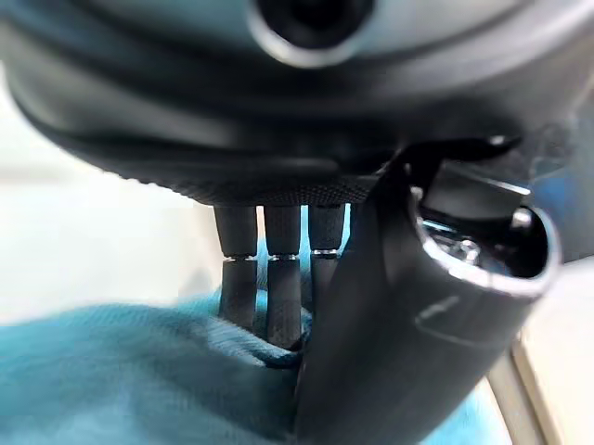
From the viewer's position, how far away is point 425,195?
0.061 meters

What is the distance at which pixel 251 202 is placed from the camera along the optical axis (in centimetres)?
9.0

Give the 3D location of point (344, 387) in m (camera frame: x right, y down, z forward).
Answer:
(0.009, 0.039, 0.072)

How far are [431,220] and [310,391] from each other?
61mm

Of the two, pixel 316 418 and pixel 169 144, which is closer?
pixel 169 144

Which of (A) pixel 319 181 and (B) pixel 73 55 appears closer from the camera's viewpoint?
(B) pixel 73 55

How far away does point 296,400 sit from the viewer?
9.2 centimetres

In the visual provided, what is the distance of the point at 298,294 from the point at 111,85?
0.101 meters

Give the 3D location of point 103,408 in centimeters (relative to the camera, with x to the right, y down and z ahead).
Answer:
(-6.0, 5.0, 8.0)

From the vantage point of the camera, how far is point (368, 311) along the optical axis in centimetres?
6.4

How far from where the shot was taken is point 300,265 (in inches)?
5.28

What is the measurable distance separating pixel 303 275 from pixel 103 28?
11.1cm

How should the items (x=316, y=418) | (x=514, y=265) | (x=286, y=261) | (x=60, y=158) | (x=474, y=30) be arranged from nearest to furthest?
(x=474, y=30), (x=514, y=265), (x=316, y=418), (x=286, y=261), (x=60, y=158)

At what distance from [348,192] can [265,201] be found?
2.6cm

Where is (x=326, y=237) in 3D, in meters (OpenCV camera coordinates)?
(0.007, 0.002, 0.128)

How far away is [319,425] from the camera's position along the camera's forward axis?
0.269 feet

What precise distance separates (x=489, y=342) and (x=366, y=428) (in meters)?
0.040

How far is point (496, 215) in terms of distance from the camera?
0.062 m

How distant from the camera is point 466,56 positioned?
42 mm

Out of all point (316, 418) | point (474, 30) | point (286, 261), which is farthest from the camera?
point (286, 261)

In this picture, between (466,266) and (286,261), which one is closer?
(466,266)

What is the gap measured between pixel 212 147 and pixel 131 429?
0.083 m

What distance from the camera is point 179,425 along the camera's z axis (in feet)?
0.271
